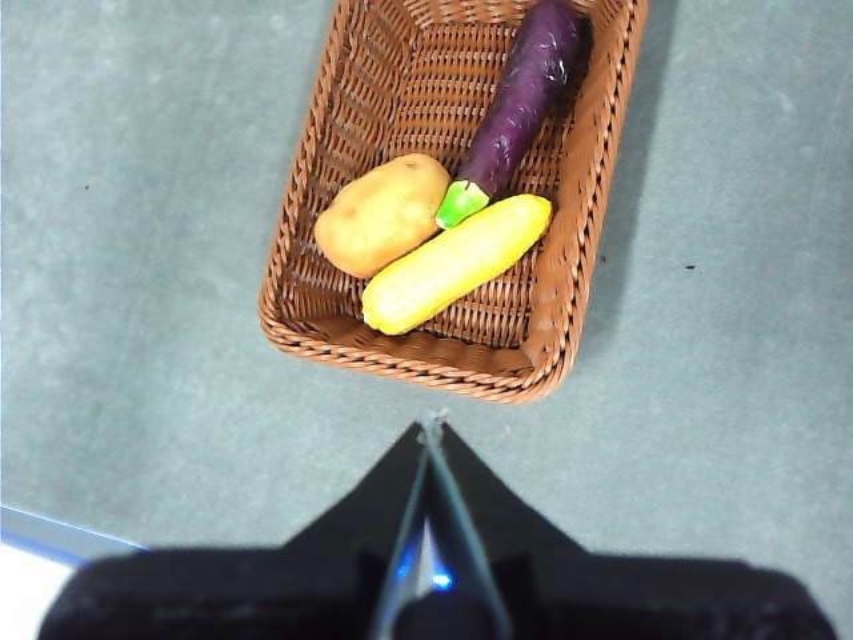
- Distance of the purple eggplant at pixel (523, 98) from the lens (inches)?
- about 14.2 in
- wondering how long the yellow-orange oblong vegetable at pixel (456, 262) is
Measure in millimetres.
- about 133 mm
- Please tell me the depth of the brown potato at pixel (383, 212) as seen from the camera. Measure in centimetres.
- about 35.1 cm
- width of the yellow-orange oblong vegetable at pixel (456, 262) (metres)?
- about 0.039 m
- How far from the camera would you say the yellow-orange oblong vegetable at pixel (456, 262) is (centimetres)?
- about 35.7 cm
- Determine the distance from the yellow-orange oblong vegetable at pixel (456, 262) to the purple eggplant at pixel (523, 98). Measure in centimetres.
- about 10.7 cm
